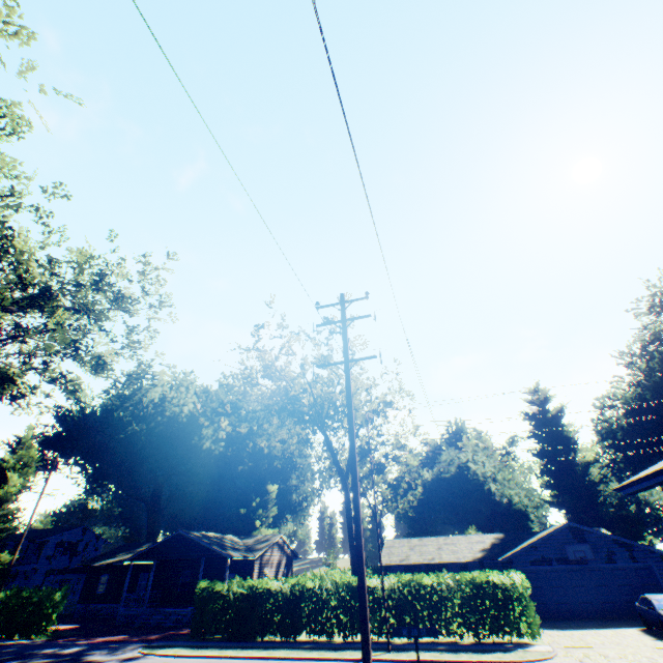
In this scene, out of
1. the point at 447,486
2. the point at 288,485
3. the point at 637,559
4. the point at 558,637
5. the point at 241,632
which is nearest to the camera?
the point at 558,637

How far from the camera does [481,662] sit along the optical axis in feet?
45.6

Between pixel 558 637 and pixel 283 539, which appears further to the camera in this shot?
pixel 283 539

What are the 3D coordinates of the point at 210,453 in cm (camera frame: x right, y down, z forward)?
(-1812, 1828, 4978)

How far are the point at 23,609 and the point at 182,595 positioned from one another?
12906mm

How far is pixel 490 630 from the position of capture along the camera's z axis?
16.9 m

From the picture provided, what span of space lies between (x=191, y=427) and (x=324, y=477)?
35216mm

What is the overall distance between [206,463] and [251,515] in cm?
1105

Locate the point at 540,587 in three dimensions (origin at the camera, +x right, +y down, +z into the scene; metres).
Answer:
(15.39, 18.90, 24.44)

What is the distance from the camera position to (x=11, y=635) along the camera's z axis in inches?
932

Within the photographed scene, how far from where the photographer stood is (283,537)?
125ft

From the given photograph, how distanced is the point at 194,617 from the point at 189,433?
36766 mm

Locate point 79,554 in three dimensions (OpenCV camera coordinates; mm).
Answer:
(-40092, 35482, 52688)

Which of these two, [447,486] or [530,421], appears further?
[447,486]

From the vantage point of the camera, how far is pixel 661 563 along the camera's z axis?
922 inches

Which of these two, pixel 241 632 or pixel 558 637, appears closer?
pixel 558 637

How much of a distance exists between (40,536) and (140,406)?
73.4 feet

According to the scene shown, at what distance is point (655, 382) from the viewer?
38031 mm

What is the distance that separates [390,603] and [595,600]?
621 inches

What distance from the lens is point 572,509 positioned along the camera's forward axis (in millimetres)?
39938

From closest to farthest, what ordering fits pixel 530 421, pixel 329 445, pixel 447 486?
pixel 329 445, pixel 530 421, pixel 447 486

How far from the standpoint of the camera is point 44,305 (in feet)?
51.5

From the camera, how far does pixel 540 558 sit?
25.3 metres
